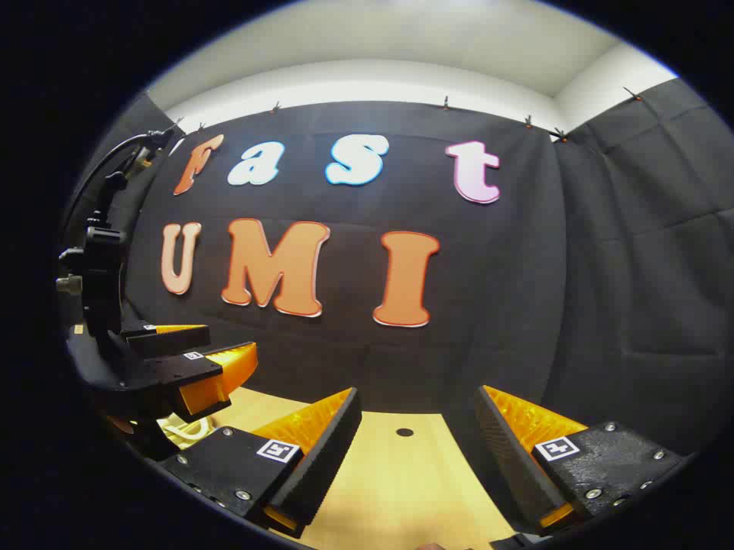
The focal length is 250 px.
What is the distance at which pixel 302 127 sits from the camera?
0.743 m

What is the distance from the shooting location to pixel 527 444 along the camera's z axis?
0.060 m

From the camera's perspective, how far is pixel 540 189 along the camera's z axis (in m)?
0.623

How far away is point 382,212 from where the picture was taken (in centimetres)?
68.8

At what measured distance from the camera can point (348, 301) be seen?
0.685m

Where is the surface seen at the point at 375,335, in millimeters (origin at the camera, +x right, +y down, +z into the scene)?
(21, 195, 679)

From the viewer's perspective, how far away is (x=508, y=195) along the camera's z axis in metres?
0.659

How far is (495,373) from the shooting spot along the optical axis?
0.636 m

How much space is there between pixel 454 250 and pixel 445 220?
0.349 feet

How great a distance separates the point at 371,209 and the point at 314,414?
0.654 meters

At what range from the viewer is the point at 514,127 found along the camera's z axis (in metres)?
0.680

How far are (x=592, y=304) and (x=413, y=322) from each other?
561 mm

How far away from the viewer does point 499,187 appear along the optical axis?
66.2 centimetres

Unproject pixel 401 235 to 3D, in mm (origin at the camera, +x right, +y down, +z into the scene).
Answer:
(96, -126, 679)

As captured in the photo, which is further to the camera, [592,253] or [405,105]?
[405,105]

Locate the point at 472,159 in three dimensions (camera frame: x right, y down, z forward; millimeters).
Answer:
(326, -440, 670)

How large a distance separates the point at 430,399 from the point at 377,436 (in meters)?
0.226

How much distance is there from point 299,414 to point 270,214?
28.75 inches

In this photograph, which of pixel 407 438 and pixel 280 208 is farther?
pixel 280 208

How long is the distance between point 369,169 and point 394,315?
50.4 cm

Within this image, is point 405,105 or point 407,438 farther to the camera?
point 405,105
